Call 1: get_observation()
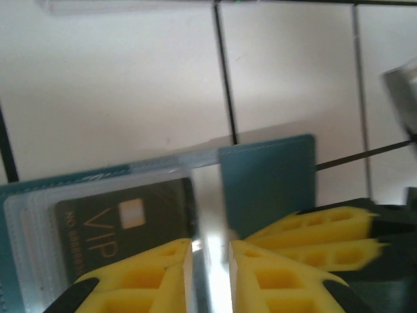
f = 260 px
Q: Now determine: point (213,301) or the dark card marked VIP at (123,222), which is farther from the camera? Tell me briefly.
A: That would be point (213,301).
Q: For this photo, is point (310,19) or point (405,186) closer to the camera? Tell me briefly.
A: Point (310,19) is in front.
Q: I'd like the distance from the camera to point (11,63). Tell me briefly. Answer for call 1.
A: 99 mm from the camera.
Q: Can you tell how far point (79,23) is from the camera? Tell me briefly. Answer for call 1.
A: Depth: 106 mm.
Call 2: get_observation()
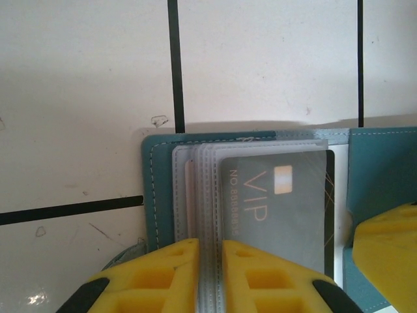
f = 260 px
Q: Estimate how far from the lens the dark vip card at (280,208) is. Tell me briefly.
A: It's about 102 mm away.
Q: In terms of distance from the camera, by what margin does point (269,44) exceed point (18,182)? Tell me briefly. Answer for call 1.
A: The gap is 41 mm.
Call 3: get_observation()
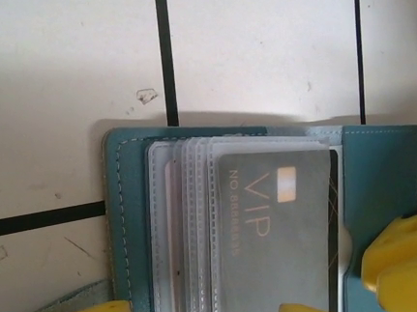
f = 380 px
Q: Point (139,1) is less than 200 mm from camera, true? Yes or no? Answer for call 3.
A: yes
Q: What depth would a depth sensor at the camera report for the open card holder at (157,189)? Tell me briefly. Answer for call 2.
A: Its depth is about 99 mm.
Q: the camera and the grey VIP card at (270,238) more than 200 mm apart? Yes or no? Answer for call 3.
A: no
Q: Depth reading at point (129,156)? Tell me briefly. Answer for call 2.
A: It's about 97 mm away.
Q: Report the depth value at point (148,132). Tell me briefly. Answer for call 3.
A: Looks like 108 mm.
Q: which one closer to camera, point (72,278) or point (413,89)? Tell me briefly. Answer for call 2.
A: Point (72,278), by the look of it.
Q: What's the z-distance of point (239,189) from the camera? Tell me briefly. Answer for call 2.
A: It's 96 mm away.
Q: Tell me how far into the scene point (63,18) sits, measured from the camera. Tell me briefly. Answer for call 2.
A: Depth: 86 mm.
